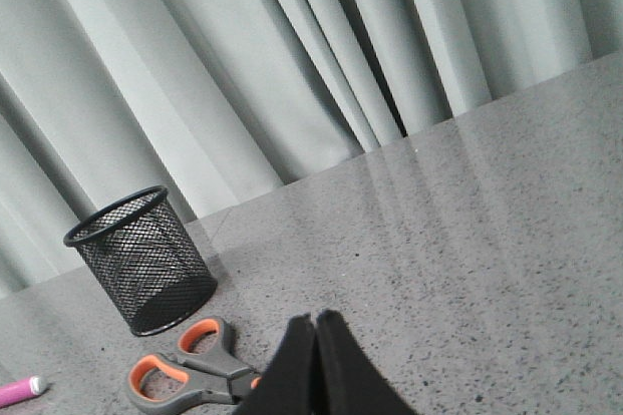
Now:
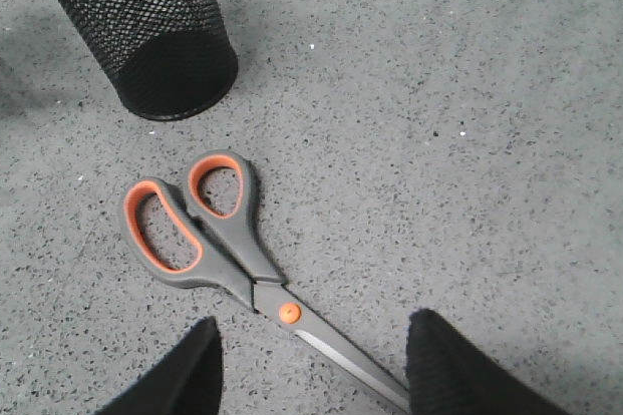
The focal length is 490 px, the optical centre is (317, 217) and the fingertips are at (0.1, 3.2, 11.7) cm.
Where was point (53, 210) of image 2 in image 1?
[75, 414]
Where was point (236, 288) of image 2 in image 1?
[215, 386]
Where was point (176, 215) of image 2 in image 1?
[167, 365]
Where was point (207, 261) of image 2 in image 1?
[191, 380]
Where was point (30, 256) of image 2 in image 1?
out of view
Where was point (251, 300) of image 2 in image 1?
[228, 390]
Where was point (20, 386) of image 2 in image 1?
out of view
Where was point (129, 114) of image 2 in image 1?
[138, 338]
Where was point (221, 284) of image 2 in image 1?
[203, 390]
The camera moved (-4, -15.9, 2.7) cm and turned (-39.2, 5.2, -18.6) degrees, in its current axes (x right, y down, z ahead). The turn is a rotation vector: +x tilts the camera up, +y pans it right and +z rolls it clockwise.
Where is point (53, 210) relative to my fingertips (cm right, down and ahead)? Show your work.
Same point in image 1: (75, 414)
Lens distortion: small
Corrected for the turn = (75, 414) rotated by (39.2, -5.2, 18.6) degrees = (13, -33)
Parallax in y = -33 - 210 = -243 px
Pixels from centre = -33 - 217 = -250 px
Depth = (focal length · move down - pixels from centre · move ahead) / parallax = (490 · (-15.9) - (-250) · 2.7) / (-243) = (-7791 - (-675)) / (-243) = -7116 / (-243) = 29.3 cm
Right of the camera ≈ -15.6 cm
Down from the camera ≈ -0.4 cm
From the fingertips = (right, down, depth) - fingertips = (-15.6, -0.4, 29.3) - (0.1, 3.2, 11.7) = (-15.7, -3.6, 17.6) cm
If I closed now, would that point be between the fingertips? no
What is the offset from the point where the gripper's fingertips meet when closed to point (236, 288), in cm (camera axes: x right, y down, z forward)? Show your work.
Same point in image 1: (215, 386)
Lens distortion: small
Corrected for the turn = (215, 386) rotated by (39.2, -5.2, 18.6) degrees = (169, -11)
Parallax in y = -11 - 288 = -299 px
Pixels from centre = -11 - 217 = -228 px
Depth = (focal length · move down - pixels from centre · move ahead) / parallax = (490 · (-15.9) - (-228) · 2.7) / (-299) = (-7791 - (-615.6)) / (-299) = -7175.4 / (-299) = 24.0 cm
Right of the camera = (x - centre x) · depth / focal length = (236 - 317) · 24.0 / 490 = -4.0 cm
Down from the camera = (y - centre y) · depth / focal length = (288 - 217) · 24.0 / 490 = 3.5 cm
From the fingertips = (right, down, depth) - fingertips = (-4.0, 3.5, 24.0) - (0.1, 3.2, 11.7) = (-4.1, 0.3, 12.3) cm
If I closed now, would that point be between the fingertips? no
